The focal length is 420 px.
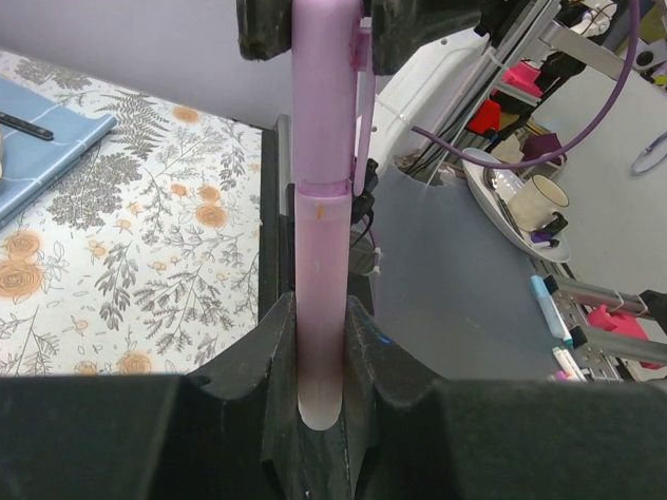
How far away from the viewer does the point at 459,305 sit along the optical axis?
0.624 meters

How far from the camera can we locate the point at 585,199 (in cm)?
232.2

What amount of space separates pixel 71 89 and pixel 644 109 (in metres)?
2.547

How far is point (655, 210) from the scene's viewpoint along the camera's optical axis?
6.527 feet

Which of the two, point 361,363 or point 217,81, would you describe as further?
point 217,81

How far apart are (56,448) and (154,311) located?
416 millimetres

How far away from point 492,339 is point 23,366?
22.13 inches

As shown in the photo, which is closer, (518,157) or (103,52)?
(103,52)

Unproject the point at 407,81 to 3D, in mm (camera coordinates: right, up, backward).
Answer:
(83, 187, -461)

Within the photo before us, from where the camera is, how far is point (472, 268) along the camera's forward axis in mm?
702

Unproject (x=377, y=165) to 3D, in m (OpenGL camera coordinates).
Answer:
(0.049, 0.095, -0.465)

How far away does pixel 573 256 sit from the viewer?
231.0 centimetres

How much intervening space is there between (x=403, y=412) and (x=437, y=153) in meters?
0.803

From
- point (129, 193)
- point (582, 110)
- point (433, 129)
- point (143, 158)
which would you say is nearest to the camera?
point (129, 193)

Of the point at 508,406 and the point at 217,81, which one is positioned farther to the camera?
the point at 217,81

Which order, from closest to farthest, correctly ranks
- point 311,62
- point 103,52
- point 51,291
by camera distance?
point 311,62
point 51,291
point 103,52

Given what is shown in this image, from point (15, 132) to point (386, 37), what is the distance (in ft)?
1.851

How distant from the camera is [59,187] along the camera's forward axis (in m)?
0.458

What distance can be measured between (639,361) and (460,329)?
1.350ft

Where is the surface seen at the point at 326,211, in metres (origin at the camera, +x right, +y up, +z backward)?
(-0.002, 0.009, -0.098)

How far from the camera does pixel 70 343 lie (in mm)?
358

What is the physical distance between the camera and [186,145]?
23.46 inches

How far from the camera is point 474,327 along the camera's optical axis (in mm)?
608
